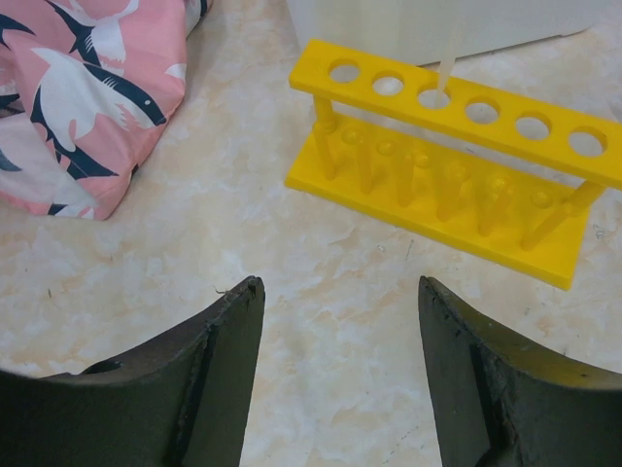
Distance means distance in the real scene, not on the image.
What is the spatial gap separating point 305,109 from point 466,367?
335 mm

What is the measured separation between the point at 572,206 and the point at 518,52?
18.8 centimetres

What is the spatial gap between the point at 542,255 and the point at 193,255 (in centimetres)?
27.1

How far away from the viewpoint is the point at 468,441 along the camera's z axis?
90 mm

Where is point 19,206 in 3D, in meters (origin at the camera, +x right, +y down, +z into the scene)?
(-0.257, -0.024, 0.386)

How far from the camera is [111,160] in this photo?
0.368 metres

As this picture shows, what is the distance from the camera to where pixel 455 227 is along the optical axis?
1.027 feet

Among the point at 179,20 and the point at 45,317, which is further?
the point at 179,20

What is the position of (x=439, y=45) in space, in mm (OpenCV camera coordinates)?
(113, -165, 359)

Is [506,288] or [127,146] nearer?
[506,288]

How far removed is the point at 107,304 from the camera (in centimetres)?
34.8

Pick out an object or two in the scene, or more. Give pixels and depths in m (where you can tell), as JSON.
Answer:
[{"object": "clear tube", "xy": [446, 73]}, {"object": "rack", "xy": [504, 136], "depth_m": 0.245}, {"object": "table", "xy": [213, 243], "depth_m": 0.353}]

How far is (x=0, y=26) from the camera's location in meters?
0.350

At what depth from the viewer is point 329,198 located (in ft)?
1.144

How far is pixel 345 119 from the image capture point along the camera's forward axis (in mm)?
361

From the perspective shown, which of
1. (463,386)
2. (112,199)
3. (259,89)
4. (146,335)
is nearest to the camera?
(463,386)

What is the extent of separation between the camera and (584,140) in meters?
0.242

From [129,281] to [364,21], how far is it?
0.281 m
